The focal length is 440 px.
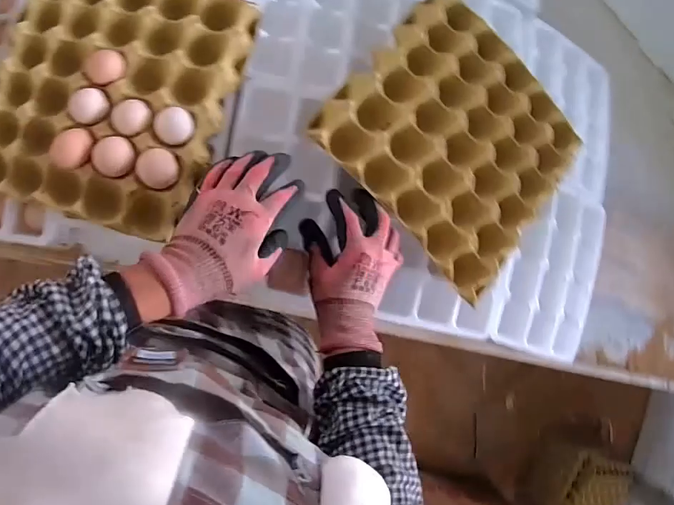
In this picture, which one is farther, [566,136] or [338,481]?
[566,136]

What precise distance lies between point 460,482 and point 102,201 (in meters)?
1.481

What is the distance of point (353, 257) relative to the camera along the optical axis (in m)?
0.427

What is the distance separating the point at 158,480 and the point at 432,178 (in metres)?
0.420

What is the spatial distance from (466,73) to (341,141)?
18.7 centimetres

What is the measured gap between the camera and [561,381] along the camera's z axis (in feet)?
4.891

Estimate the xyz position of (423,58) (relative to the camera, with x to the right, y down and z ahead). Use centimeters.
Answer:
(11.3, -22.5, 47.6)

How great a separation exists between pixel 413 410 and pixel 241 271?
4.168 feet

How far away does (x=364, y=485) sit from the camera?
0.243m

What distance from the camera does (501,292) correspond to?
21.87 inches

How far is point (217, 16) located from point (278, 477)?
452 mm

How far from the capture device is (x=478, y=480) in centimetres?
140.7

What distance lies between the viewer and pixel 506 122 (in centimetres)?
50.6

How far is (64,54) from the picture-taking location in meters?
0.385

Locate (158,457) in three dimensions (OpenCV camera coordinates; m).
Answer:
(-0.072, 0.087, 0.158)

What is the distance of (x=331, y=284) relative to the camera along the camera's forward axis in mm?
430

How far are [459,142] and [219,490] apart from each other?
1.456ft

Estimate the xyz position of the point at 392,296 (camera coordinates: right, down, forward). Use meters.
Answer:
(0.068, 0.051, 0.524)

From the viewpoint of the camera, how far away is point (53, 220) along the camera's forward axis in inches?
16.96
